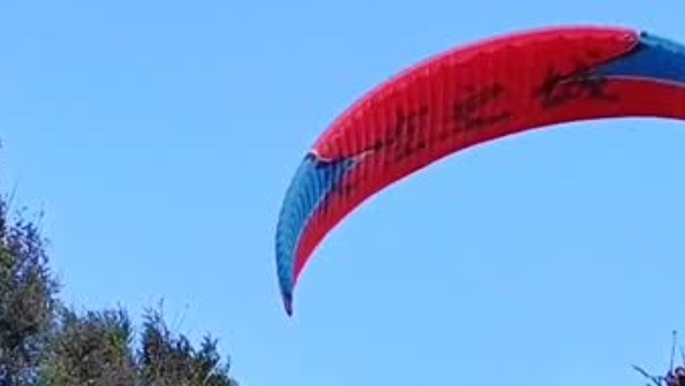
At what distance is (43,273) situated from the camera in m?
11.4

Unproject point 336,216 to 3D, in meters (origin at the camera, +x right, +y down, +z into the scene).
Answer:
(-0.06, 0.20, 11.67)

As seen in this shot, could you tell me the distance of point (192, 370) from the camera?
46.1 ft

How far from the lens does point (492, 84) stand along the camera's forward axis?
12.1m

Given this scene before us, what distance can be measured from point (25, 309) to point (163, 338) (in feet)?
10.9

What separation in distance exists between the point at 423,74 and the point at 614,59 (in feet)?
5.94

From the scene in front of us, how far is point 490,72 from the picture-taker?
12.0m

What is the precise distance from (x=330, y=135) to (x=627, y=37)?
2780 millimetres

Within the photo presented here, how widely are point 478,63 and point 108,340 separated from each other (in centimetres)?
423

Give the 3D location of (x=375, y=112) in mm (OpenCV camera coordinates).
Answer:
(258, -654, 11328)

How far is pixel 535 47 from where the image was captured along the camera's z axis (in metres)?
11.9

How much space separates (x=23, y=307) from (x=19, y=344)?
294 mm

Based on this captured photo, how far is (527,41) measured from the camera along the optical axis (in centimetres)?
1182

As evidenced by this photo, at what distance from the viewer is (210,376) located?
573 inches

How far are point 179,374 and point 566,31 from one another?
16.5ft

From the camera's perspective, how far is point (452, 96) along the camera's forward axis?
471 inches

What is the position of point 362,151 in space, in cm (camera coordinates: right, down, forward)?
(16, -34, 1137)

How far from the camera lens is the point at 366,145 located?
1138cm
